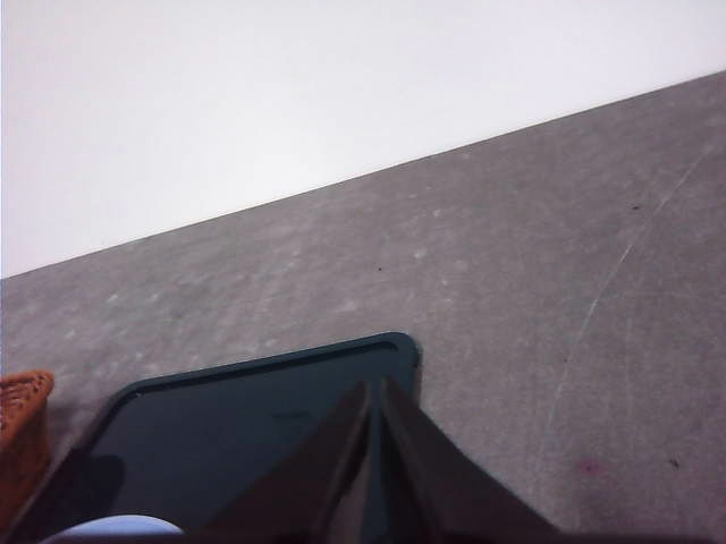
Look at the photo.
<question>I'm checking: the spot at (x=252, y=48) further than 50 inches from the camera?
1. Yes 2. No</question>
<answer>2</answer>
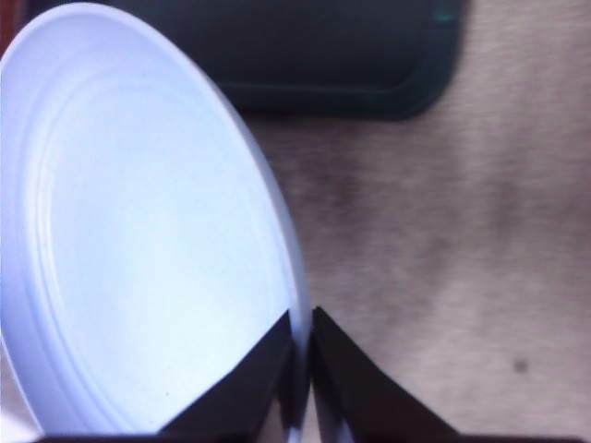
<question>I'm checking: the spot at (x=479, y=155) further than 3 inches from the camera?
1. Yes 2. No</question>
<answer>1</answer>
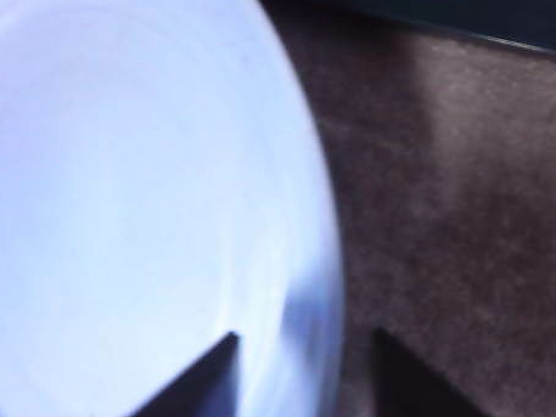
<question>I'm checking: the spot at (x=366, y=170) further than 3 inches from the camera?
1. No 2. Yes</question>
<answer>2</answer>
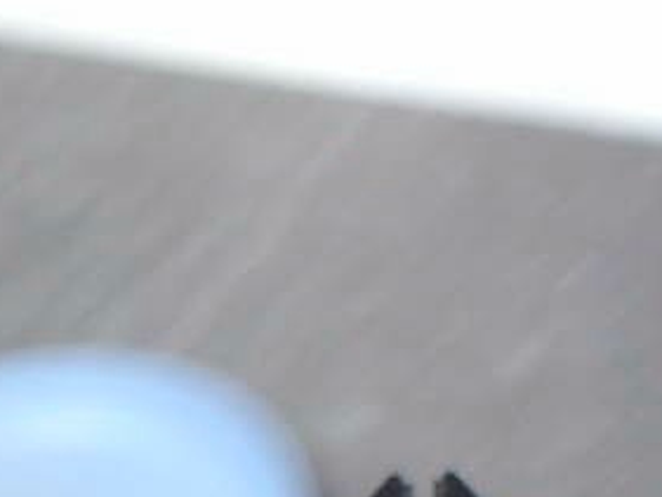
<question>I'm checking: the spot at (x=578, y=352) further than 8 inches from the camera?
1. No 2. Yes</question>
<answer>2</answer>
